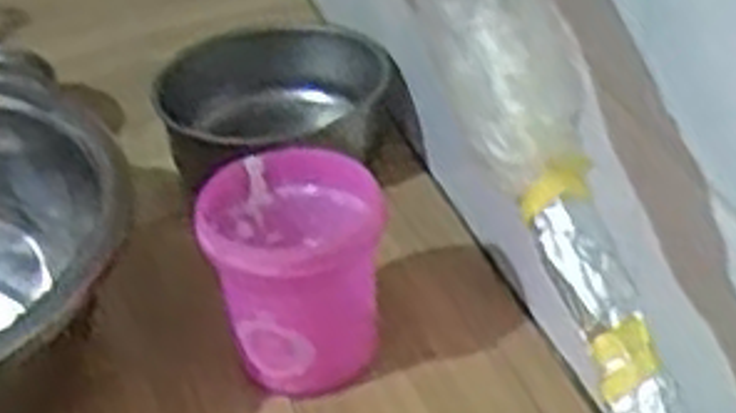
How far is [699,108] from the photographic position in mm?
535

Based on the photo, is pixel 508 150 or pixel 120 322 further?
pixel 120 322

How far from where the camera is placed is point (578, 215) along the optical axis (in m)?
0.479

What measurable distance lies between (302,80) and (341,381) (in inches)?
11.30

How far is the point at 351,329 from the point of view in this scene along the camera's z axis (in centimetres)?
72.8

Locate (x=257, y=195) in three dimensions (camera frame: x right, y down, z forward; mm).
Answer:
(-59, -6, 748)

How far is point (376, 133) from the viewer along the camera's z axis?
903 millimetres

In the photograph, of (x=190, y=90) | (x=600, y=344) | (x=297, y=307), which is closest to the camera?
(x=600, y=344)

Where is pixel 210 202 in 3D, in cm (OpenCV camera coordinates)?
(-8.0, -0.2, 71.0)

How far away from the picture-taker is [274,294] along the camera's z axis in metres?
0.697

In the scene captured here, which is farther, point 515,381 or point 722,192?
point 515,381

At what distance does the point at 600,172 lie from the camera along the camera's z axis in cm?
51.6

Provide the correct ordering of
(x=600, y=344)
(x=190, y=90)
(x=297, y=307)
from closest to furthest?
(x=600, y=344)
(x=297, y=307)
(x=190, y=90)

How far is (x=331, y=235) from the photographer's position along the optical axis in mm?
718

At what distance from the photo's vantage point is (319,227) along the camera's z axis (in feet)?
2.440

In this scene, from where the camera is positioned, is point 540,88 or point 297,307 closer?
point 540,88

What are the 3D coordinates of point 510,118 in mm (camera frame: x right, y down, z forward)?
(49, -30, 478)

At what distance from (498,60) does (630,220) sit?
9.1 centimetres

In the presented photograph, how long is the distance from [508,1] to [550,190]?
7.6 centimetres

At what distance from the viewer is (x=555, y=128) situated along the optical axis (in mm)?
477

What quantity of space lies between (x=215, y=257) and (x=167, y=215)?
0.687 feet

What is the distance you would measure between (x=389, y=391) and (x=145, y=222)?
22.5 cm

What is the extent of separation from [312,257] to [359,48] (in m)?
0.311
